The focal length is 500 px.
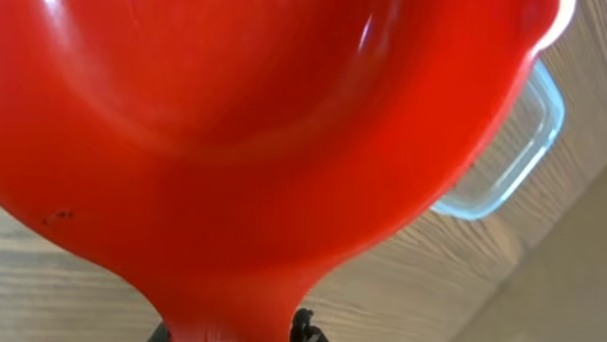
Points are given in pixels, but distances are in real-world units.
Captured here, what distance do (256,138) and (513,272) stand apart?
77.1 cm

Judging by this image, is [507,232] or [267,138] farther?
[507,232]

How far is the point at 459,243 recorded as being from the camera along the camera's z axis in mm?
621

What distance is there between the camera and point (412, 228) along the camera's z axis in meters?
0.532

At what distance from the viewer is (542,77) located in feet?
1.172

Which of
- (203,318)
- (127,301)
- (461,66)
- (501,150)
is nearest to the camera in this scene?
(203,318)

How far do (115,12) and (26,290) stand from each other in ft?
0.843

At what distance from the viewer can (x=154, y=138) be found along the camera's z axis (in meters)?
0.108

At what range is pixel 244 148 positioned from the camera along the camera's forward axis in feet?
0.367

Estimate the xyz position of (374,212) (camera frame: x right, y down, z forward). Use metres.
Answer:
(0.013, 0.008, 0.093)

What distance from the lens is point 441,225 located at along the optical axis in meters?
0.566

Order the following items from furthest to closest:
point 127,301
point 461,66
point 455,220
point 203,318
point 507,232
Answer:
point 507,232 → point 455,220 → point 127,301 → point 461,66 → point 203,318

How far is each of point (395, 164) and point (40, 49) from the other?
7.5cm

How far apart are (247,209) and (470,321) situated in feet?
2.595

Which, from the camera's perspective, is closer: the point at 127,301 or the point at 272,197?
the point at 272,197

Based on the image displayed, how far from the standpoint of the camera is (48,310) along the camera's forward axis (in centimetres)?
31.1

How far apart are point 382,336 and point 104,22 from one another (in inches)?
24.18

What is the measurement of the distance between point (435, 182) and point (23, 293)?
293 millimetres

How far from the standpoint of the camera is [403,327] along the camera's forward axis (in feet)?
2.202

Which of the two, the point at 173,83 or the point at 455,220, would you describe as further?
the point at 455,220

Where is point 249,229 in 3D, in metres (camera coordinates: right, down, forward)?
(-0.010, 0.011, 0.093)

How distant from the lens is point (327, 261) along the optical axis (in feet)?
0.289

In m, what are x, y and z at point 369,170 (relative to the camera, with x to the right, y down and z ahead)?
(0.013, 0.000, 0.101)
